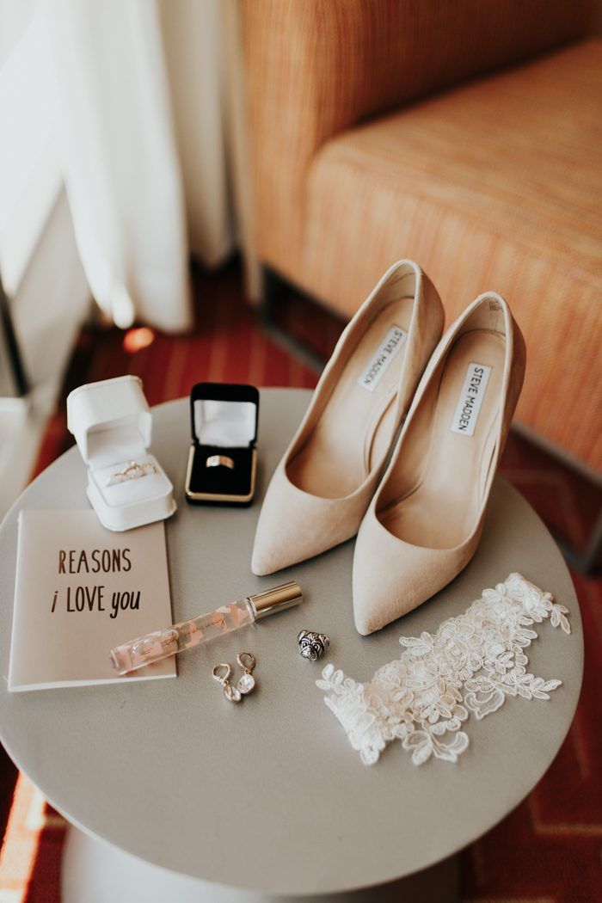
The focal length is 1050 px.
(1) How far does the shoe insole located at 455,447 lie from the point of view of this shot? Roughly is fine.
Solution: 0.70 m
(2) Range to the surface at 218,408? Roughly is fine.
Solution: 0.70 m
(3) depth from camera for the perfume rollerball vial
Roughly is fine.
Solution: 0.60 m
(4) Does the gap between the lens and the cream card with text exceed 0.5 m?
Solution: Yes
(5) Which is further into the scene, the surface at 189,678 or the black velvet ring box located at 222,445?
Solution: The black velvet ring box located at 222,445
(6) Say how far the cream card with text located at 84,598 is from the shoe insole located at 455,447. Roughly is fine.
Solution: 0.26 m
